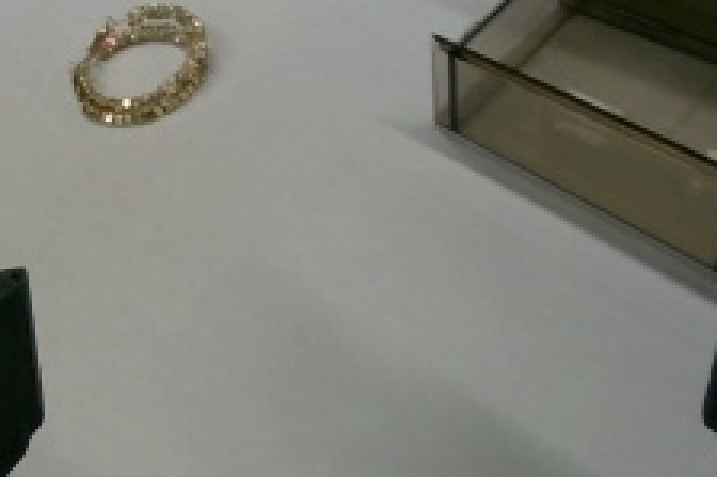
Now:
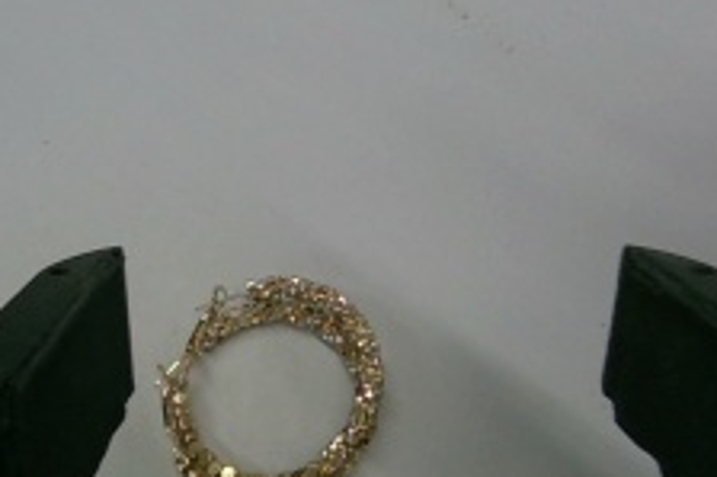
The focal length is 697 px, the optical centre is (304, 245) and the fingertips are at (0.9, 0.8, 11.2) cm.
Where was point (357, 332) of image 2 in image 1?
[193, 26]
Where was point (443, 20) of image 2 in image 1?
out of view
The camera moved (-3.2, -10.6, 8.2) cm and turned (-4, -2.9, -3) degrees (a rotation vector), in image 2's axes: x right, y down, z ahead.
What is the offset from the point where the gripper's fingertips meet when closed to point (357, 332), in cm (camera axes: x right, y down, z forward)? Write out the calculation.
In image 1: (193, 26)
Lens distortion: small
With the camera's turn undone = (193, 26) rotated by (4, 2.9, 3) degrees = (240, -32)
Shift in y = -32 - 332 = -364 px
Pixels from centre = -32 - 245 = -277 px
Depth = (focal length * move down - pixels from centre * move ahead) / shift = (697 * (-10.6) - (-277) * 8.2) / (-364) = (-7388.2 - (-2271.4)) / (-364) = -5116.8 / (-364) = 14.1 cm
Right of the camera = (x - centre x) * depth / focal length = (357 - 304) * 14.1 / 697 = 1.1 cm
Down from the camera = (y - centre y) * depth / focal length = (332 - 245) * 14.1 / 697 = 1.8 cm
From the fingertips = (right, down, depth) - fingertips = (1.1, 1.8, 14.1) - (0.9, 0.8, 11.2) = (0.2, 1.0, 2.9) cm
If I closed now, would that point be between the fingertips? no
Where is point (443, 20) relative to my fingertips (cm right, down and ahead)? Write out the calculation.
In image 1: out of view, so can't triangulate
Estimated depth: about 19.4 cm
Right of the camera = (x - centre x) * depth / focal length = (443 - 304) * 19.4 / 697 = 3.9 cm
Down from the camera = (y - centre y) * depth / focal length = (20 - 245) * 19.4 / 697 = -6.3 cm
From the fingertips = (right, down, depth) - fingertips = (3.9, -6.3, 19.4) - (0.9, 0.8, 11.2) = (3.0, -7.1, 8.2) cm
If I closed now, would that point be between the fingertips? no
